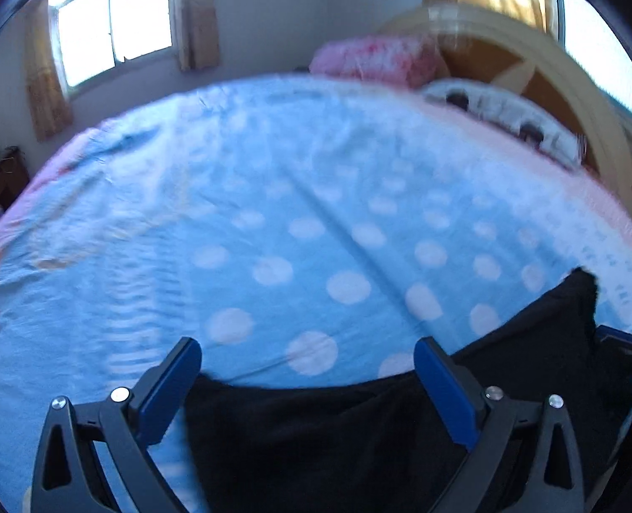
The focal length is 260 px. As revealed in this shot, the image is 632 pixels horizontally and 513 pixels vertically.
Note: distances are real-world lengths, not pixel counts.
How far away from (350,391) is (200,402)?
9.1 centimetres

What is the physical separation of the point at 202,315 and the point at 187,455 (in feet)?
0.337

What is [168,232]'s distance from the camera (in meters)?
0.237

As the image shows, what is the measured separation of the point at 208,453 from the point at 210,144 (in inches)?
17.15

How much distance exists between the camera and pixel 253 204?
10.39 inches

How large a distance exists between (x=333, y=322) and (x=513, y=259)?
0.644ft

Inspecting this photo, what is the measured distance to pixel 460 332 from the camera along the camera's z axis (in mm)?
160

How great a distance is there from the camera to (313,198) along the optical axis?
0.879 feet

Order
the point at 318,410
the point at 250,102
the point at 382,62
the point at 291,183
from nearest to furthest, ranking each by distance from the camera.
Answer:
1. the point at 318,410
2. the point at 291,183
3. the point at 250,102
4. the point at 382,62

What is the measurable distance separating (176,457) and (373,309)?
0.166m

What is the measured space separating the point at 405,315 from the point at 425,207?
14.3cm

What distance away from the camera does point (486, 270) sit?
0.198 m

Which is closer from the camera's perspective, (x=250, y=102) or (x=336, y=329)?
(x=336, y=329)

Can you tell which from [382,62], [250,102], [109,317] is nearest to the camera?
[109,317]

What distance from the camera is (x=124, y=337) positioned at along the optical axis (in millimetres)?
153

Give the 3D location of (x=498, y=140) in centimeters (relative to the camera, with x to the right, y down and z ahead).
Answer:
(47.7, -30.7, 49.4)

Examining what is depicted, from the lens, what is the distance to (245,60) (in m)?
1.555

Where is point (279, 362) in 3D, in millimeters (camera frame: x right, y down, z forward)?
(-23, 67, 151)

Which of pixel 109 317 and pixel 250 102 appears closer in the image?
pixel 109 317

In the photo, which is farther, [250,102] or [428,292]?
[250,102]

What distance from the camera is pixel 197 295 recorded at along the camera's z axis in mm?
185

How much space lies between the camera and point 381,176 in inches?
11.98

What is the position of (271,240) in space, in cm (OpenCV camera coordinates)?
(-4.0, -1.5, 22.7)
